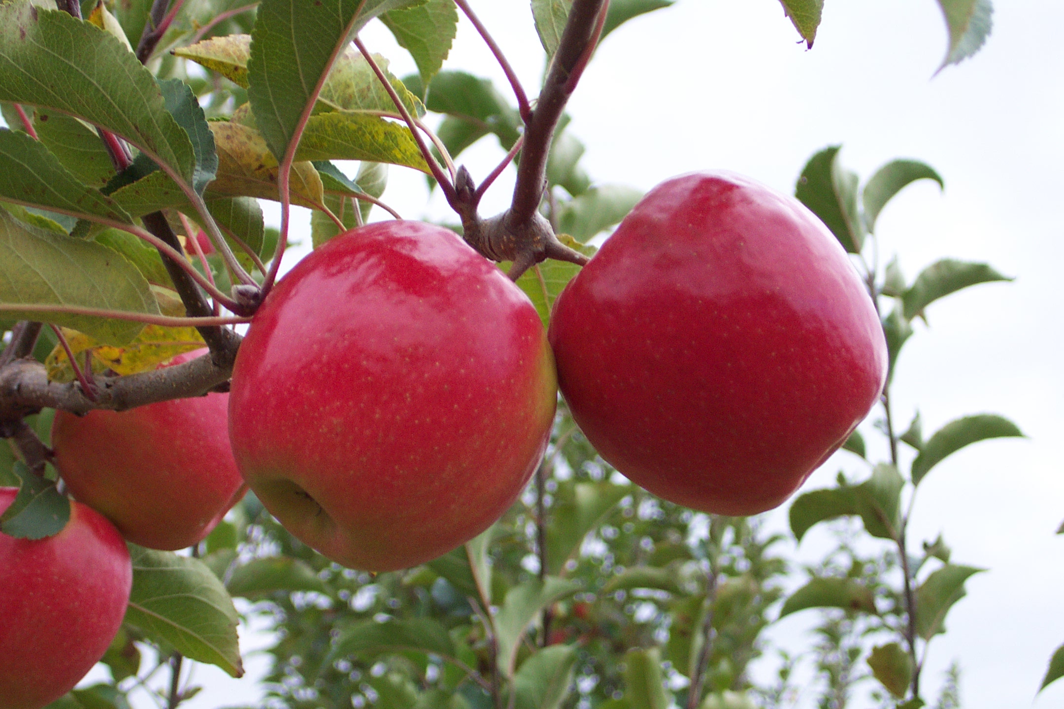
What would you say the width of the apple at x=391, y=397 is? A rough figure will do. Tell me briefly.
Around 70 mm, I'd say.

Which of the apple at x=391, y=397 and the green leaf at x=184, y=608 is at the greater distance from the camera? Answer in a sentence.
The green leaf is deeper.

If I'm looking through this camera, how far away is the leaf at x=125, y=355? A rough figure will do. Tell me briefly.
303 mm or so.

